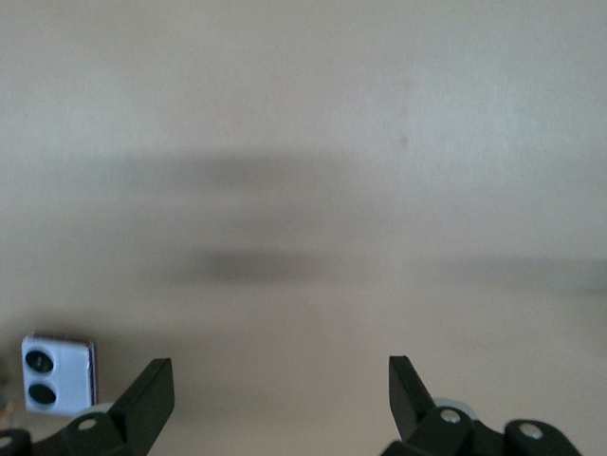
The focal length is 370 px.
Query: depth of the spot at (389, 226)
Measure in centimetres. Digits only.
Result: 34.4
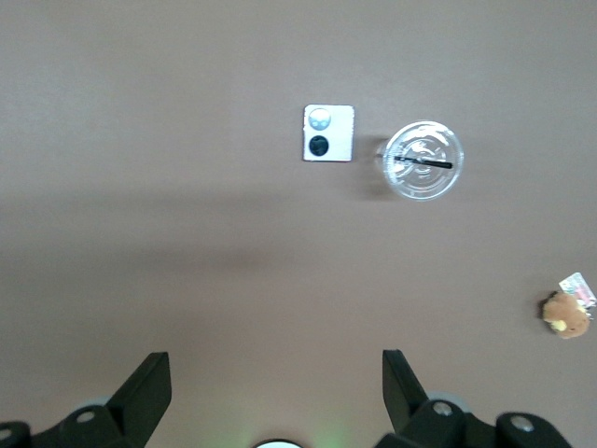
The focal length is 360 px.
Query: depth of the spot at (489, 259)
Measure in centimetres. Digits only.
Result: 61.7
